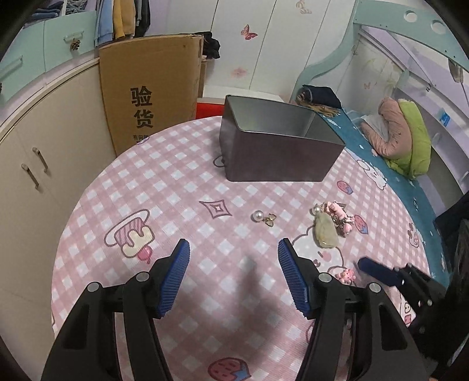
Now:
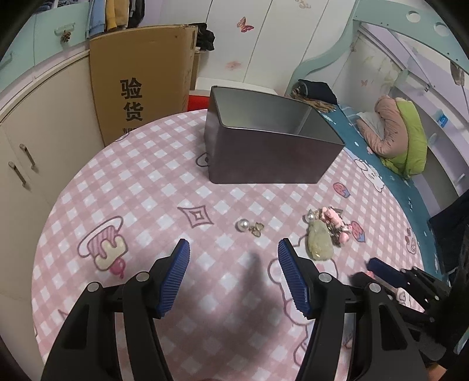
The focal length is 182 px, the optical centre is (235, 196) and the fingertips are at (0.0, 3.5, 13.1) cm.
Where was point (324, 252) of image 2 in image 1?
[330, 240]
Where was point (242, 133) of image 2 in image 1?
[256, 137]
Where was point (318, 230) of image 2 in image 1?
[323, 221]
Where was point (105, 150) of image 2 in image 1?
[127, 152]
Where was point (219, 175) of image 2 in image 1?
[235, 174]
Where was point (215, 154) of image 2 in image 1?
[232, 156]
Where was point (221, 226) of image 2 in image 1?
[239, 217]
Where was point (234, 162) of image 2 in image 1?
[249, 162]
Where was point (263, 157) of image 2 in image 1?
[274, 157]
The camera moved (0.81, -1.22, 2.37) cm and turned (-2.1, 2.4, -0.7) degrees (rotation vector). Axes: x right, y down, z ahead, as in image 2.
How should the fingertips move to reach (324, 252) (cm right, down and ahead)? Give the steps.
Match in image 1: (330, 240)
Lens distortion: noticeable, but triangulation still works here
Corrected for the turn = (330, 240) rotated by (2.1, -2.4, 0.7) degrees = (319, 233)
Disparity in y = 233 - 252 = -19 px
Pixels from centre = 233 - 196 = 37 px
Depth = (focal length * move down - pixels from centre * move ahead) / disparity = (182 * (-1.22) - 37 * 2.37) / (-19) = (-222.04 - 87.69) / (-19) = -309.73 / (-19) = 16.3 cm
Right of the camera ≈ 9.1 cm
Down from the camera ≈ 5.7 cm
From the fingertips = (right, down, depth) - fingertips = (9.1, 5.7, 16.3) - (0.0, 3.5, 13.1) = (9.1, 2.2, 3.2) cm
Would closing now pinch that exact spot? no
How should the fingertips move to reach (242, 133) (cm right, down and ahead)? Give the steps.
Match in image 1: (256, 137)
Lens distortion: small
Corrected for the turn = (256, 137) rotated by (2.1, -2.4, 0.7) degrees = (249, 130)
Disparity in x = 249 - 242 = 7 px, too small to triangulate
Estimated depth ≈ 14.0 cm
Right of the camera ≈ 0.5 cm
Down from the camera ≈ -5.0 cm
From the fingertips = (right, down, depth) - fingertips = (0.5, -5.0, 14.0) - (0.0, 3.5, 13.1) = (0.5, -8.5, 0.9) cm
Would closing now pinch that exact spot? no
